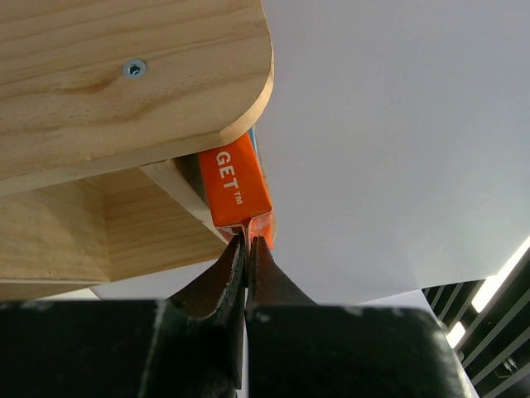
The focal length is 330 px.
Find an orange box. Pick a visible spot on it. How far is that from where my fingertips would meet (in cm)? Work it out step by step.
Where the fingertips would meet: pixel (252, 240), depth ≈ 14.9 cm
Orange box: pixel (240, 202), depth ≈ 13.6 cm
Ahead = object depth - fingertip depth = 13.6 - 14.9 = -1.3 cm
Right of the fingertips ≈ -0.4 cm
Down from the fingertips ≈ -1.7 cm
Total distance = √(ahead² + right² + down²) = √((-1.3)² + (-0.4)² + (-1.7)²) = 2.2 cm
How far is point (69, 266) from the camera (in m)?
0.402
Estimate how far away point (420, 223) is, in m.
0.801
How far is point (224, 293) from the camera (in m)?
0.081
